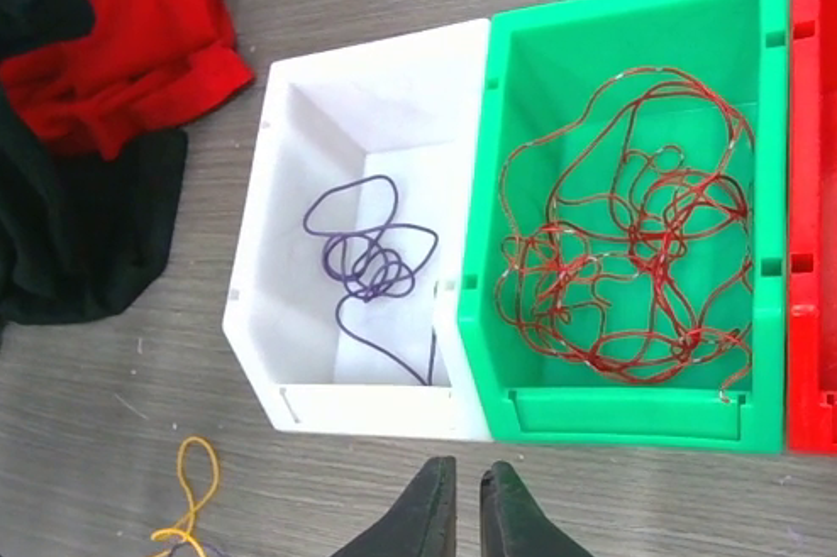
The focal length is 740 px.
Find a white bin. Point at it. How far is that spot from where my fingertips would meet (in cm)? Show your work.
Where the fingertips would meet: pixel (464, 477), depth: about 14.9 cm
White bin: pixel (370, 104), depth: about 37.7 cm
Forward = object depth - fingertip depth = 37.7 - 14.9 = 22.8 cm
Right of the fingertips: about -5.3 cm
Down from the fingertips: about -16.5 cm
Distance = sqrt(forward^2 + right^2 + down^2) = sqrt(22.8^2 + (-5.3)^2 + (-16.5)^2) = 28.6 cm
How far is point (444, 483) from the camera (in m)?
0.127
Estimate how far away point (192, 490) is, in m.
0.428
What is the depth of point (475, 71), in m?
0.317
